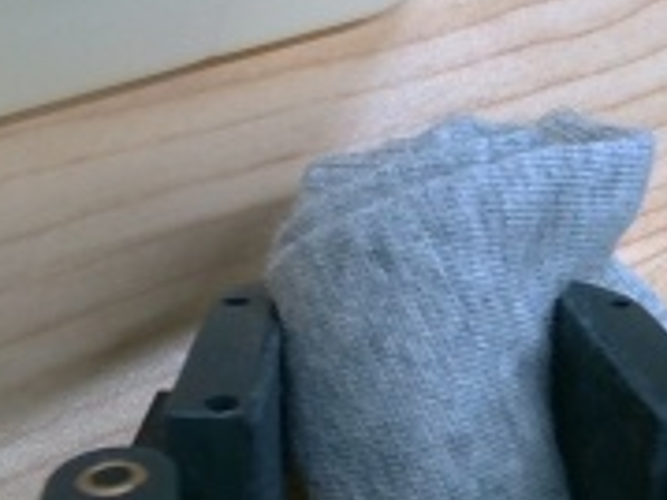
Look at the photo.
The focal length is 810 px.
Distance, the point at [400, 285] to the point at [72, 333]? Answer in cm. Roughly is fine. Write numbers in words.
Five centimetres.
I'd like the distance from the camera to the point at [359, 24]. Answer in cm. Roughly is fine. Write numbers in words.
Fifteen centimetres.
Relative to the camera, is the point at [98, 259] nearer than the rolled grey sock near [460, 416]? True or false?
False.
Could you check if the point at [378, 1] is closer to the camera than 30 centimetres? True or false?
True.
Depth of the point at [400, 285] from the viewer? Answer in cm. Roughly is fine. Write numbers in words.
Eight centimetres.
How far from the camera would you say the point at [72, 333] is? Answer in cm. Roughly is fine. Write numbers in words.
Eleven centimetres.
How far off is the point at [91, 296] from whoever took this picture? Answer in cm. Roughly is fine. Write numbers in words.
Eleven centimetres.
